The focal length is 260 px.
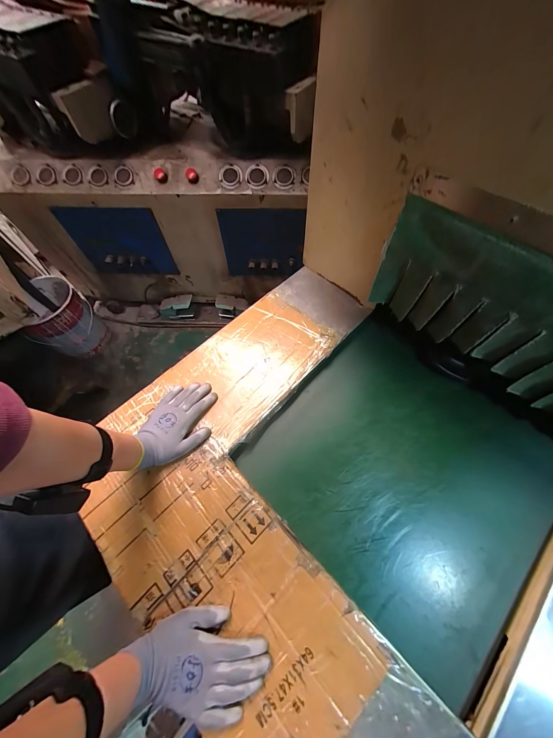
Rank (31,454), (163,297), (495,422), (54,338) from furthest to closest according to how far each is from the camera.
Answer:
1. (163,297)
2. (54,338)
3. (495,422)
4. (31,454)

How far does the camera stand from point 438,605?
0.415 m

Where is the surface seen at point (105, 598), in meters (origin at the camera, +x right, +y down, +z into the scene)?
(-0.643, 0.866, 0.973)

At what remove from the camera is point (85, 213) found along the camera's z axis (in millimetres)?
1123

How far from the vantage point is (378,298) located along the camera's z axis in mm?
587

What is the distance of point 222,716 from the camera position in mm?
323

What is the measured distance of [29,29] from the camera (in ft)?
3.168

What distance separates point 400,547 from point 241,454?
32.7 cm

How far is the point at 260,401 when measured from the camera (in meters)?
0.541

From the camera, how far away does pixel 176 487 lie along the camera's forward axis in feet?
1.525

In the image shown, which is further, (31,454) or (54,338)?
(54,338)

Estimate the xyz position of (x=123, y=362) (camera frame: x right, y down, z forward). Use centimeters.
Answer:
(-85.1, -3.1, 145.1)

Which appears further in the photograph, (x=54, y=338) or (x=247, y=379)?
(x=54, y=338)

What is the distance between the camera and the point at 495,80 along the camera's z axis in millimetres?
374

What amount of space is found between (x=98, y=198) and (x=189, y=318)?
650 mm

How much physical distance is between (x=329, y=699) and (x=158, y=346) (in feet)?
4.861

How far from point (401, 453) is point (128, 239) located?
1407mm

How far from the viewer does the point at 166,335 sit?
1500 mm

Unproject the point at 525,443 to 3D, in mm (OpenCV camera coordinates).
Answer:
(497, 150, 518)

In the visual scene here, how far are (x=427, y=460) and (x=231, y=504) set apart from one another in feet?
1.249

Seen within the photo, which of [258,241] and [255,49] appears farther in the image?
[258,241]

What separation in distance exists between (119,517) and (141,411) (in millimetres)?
190

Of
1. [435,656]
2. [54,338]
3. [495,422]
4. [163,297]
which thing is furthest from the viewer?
[163,297]
